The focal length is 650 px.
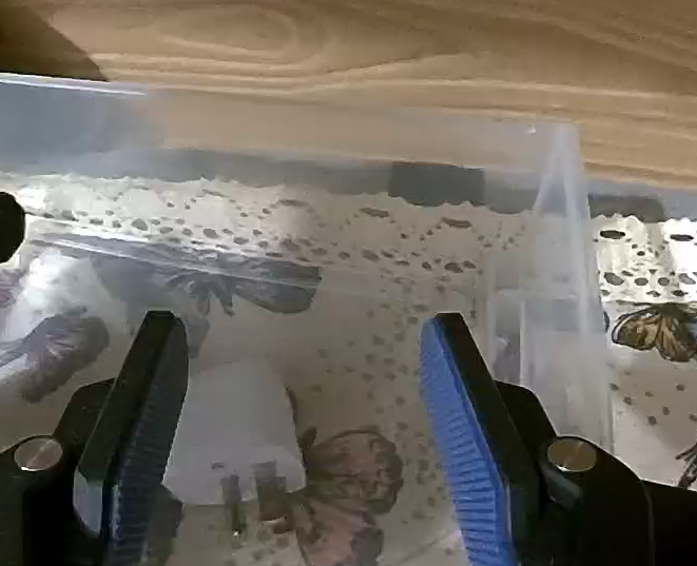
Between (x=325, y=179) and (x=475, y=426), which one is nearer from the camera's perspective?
(x=475, y=426)

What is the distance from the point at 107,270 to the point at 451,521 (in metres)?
0.16

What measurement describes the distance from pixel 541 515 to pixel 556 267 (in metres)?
0.12

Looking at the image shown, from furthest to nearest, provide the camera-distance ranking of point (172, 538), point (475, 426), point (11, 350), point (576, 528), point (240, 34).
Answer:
point (240, 34), point (11, 350), point (172, 538), point (475, 426), point (576, 528)

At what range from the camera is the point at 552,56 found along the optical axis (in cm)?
27.5

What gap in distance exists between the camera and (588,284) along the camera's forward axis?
0.15 metres

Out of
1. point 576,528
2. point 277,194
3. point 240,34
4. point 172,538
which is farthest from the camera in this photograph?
point 240,34

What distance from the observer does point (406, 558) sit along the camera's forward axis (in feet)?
0.60

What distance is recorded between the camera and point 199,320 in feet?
0.77

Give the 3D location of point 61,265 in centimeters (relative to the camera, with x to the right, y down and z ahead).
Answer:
(-11.5, -0.5, 24.5)

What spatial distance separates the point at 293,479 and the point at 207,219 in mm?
118

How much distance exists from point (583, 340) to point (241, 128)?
5.22 inches

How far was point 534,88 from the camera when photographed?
288mm

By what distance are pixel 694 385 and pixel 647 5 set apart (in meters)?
0.16

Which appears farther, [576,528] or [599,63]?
[599,63]

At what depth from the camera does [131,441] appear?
8.3 centimetres

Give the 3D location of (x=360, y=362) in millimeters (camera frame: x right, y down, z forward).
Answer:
(4, 28, 226)

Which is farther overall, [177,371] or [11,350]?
[11,350]

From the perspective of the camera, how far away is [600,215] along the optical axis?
0.821 feet

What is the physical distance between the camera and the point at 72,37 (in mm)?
292

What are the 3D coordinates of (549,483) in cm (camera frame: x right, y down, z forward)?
(2.7, 2.7, 8.1)

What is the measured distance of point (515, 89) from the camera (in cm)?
29.0
